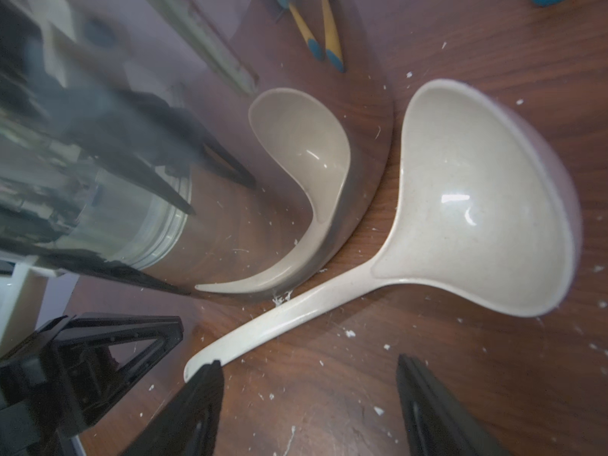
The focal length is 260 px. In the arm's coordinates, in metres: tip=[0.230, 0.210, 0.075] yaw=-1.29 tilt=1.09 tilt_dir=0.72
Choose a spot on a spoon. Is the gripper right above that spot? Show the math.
Spoon: at (483, 239)
Where the gripper would land: (368, 373)
Gap right in the image ≈ 0.067 m
Gap up in the image ≈ 0.047 m
Image right, in the arm's axes = (cos(yaw), sin(yaw)) = (cos(-1.29), sin(-1.29)) = (0.277, -0.961)
Image up, in the arm's axes = (-sin(yaw), cos(yaw)) = (0.961, 0.277)
Move = gap right × image right + gap up × image up = 0.067 × (0.277, -0.961) + 0.047 × (0.961, 0.277) = (0.064, -0.051) m
New position = tip + move = (0.230, 0.210) + (0.064, -0.051) = (0.294, 0.159) m
Length of the move = √(0.064² + (-0.051)²) = 0.082 m
Lined up (within 0.02 m)? 0.082 ≥ 0.02, so no
